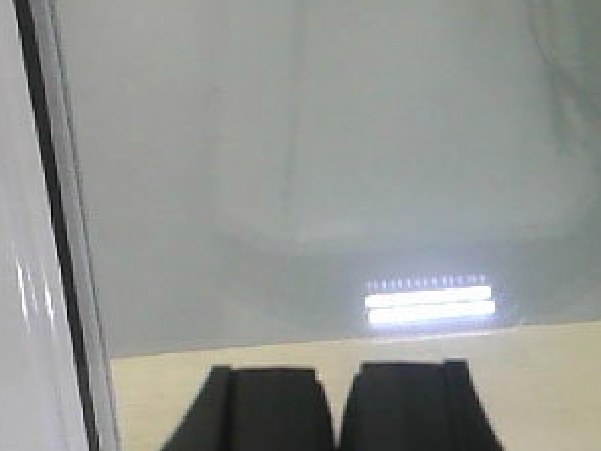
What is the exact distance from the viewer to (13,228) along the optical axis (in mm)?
560

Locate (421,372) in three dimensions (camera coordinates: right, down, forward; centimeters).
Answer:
(1.3, 1.6, 10.7)

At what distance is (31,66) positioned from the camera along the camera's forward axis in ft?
1.680

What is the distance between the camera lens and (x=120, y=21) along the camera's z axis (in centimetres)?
49.9

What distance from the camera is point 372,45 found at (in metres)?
0.537

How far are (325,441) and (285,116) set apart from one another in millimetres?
466

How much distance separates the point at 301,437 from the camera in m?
0.098

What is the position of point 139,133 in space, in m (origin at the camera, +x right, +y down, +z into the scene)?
(-0.087, -0.050, 0.543)

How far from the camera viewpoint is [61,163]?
0.537 meters

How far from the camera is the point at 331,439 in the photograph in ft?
0.326

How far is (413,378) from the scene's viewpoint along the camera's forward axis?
0.105 metres

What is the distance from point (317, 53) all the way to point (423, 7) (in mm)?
62

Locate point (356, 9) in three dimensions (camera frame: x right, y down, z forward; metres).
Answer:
(0.030, -0.114, 0.521)

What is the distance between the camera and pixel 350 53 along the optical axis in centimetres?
53.8

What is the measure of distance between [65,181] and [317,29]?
0.160 m
